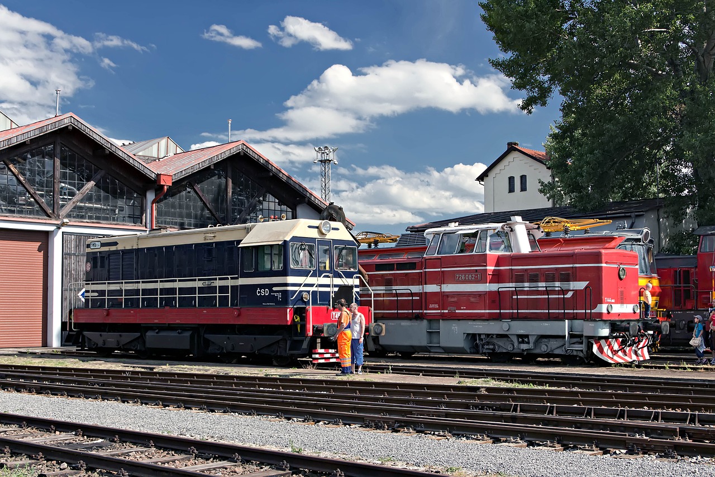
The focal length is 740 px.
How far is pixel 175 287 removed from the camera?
63.0 feet

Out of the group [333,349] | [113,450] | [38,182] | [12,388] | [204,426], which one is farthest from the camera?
[38,182]

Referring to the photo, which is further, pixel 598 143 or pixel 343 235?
pixel 598 143

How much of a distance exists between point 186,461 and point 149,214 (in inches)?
800

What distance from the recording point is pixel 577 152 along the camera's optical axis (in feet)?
94.2

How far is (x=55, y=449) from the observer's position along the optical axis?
7516mm

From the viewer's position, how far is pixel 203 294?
18516 millimetres

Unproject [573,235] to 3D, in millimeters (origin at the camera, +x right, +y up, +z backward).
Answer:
(5560, 86, -19094)

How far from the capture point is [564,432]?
793 centimetres

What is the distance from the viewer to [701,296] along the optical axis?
834 inches

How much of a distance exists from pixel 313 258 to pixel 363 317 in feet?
6.03

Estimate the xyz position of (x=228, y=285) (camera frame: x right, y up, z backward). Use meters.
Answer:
(-3.11, -1.13, -17.94)

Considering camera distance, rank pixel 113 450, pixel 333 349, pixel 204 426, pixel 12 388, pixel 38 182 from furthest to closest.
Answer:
pixel 38 182 > pixel 333 349 > pixel 12 388 > pixel 204 426 > pixel 113 450

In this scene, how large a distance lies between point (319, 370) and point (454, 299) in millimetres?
3956

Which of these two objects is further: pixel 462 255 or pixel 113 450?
pixel 462 255

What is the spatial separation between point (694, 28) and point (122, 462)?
26098 mm

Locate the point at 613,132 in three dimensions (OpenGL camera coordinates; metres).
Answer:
(9.43, 3.91, -27.36)

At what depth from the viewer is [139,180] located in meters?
26.5

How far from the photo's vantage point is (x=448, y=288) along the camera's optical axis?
719 inches

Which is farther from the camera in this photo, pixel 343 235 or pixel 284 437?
pixel 343 235

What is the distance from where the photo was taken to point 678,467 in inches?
265

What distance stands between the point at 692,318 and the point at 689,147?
6.44 metres

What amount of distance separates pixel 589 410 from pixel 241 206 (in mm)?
21067
